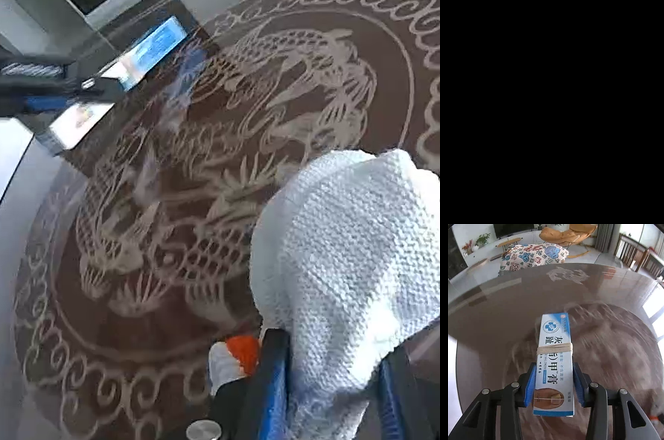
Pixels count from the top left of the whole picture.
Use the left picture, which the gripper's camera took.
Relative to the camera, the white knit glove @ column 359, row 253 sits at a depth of 0.113 meters.
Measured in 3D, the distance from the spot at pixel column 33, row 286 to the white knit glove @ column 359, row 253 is 0.264 meters.
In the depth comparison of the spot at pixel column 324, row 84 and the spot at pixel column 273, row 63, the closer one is the spot at pixel column 324, row 84.
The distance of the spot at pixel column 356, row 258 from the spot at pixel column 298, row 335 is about 0.025 meters.
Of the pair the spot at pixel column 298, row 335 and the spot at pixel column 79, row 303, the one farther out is the spot at pixel column 79, row 303.
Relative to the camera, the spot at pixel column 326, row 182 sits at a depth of 0.128 meters.
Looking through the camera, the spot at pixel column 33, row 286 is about 0.310 meters away.
